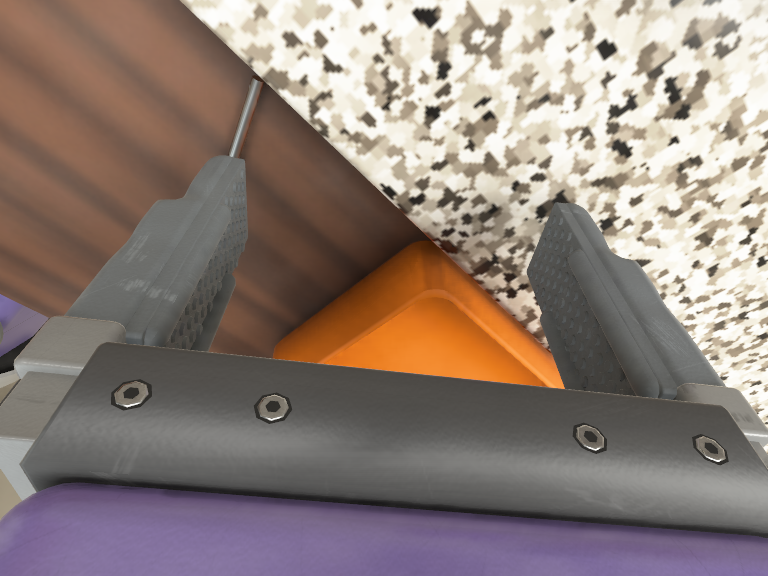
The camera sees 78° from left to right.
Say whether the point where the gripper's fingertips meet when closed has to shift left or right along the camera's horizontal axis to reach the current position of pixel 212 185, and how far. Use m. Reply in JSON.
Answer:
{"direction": "left", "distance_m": 0.049}

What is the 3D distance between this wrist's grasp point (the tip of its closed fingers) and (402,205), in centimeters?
1.6

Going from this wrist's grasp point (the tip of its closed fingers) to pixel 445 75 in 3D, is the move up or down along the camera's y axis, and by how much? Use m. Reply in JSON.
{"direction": "up", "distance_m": 0.040}

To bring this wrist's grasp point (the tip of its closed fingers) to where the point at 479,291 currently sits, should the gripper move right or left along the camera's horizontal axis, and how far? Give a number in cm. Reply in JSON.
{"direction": "right", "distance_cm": 3.5}

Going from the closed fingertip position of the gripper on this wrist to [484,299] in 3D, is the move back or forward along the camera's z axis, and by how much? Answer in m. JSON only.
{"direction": "forward", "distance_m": 0.041}

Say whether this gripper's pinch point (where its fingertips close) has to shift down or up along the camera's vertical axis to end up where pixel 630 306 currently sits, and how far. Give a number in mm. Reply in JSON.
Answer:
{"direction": "down", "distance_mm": 26}

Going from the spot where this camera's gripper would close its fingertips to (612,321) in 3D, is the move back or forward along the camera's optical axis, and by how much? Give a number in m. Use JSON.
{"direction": "back", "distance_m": 0.047}

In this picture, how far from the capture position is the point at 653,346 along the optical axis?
9.8 centimetres

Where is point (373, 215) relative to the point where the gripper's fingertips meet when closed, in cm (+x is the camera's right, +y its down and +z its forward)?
(-0.8, -0.6, 3.2)

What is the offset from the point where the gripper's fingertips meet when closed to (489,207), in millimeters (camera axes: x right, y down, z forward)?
(33, -7, 16)

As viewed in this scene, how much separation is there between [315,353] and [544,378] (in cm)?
9.7

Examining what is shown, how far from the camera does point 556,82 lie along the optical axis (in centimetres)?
14.1

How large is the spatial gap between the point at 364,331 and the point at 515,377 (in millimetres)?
111

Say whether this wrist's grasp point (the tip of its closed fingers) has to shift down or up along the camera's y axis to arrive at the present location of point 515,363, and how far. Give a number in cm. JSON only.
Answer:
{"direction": "down", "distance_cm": 6.1}

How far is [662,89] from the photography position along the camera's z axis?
0.470 feet

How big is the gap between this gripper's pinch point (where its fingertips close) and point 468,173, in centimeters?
3.0

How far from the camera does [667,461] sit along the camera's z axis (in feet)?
0.209

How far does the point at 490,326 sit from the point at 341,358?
0.085m

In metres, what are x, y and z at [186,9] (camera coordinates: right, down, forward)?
(-0.057, -0.080, 0.135)

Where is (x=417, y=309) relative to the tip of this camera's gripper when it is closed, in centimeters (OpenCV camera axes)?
(1.1, 3.2, 6.2)
